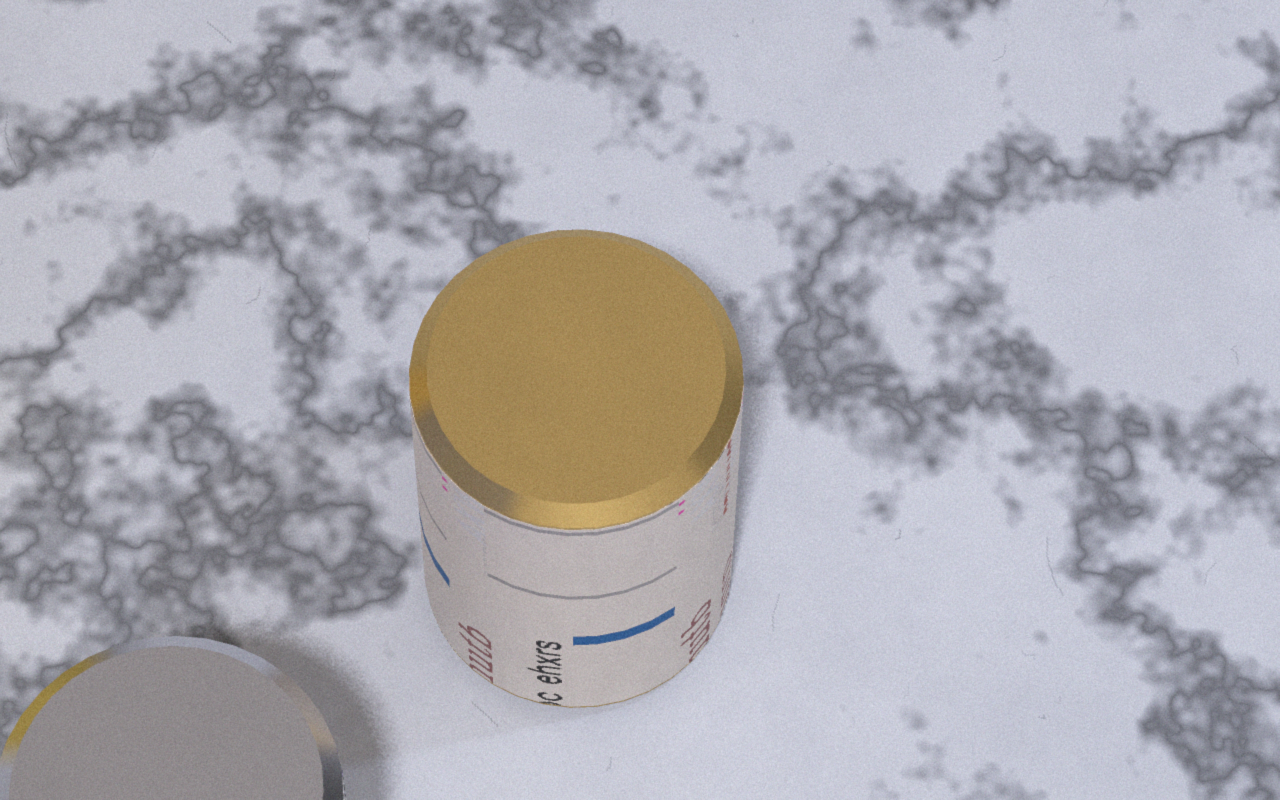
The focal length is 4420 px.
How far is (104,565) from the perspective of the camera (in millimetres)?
1071

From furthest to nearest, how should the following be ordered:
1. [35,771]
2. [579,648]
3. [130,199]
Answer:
[130,199]
[579,648]
[35,771]

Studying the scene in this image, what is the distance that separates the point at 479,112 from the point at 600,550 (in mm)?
193

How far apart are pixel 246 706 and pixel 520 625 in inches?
3.77

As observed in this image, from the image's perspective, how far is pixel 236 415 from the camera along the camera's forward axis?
1090 mm

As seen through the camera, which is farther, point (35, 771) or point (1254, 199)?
point (1254, 199)

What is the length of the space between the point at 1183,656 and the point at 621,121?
200mm

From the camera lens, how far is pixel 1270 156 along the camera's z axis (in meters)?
1.125

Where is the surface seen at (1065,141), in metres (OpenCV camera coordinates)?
(0.108, -0.066, 1.126)

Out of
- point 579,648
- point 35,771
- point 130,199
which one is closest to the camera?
point 35,771

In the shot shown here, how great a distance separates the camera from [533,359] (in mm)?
974

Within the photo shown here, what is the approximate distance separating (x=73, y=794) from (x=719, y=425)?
162 mm

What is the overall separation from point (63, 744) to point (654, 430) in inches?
5.72

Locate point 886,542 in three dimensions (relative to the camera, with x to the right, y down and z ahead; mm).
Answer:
(60, 35, 1076)

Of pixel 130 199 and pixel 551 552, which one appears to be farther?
pixel 130 199

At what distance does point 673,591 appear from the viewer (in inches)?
39.70

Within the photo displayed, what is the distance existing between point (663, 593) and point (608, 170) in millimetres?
155

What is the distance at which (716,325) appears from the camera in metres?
0.978

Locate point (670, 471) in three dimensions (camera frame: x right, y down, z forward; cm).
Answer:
(0.7, 1.6, 96.2)

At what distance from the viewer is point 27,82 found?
113.1 cm

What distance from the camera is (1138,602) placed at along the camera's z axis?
1069 mm

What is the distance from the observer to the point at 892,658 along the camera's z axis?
106.2cm
